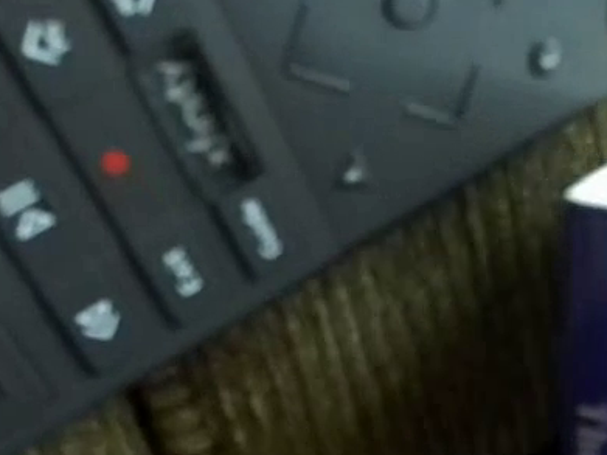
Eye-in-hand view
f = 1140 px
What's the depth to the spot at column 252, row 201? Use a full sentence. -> The spot at column 252, row 201 is at a depth of 117 millimeters.
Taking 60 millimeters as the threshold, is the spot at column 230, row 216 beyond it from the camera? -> Yes.
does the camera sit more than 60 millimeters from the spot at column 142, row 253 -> Yes.
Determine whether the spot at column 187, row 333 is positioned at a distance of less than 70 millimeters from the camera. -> No.
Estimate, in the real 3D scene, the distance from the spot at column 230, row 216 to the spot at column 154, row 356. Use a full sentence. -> The real-world distance between the spot at column 230, row 216 and the spot at column 154, row 356 is approximately 16 millimeters.
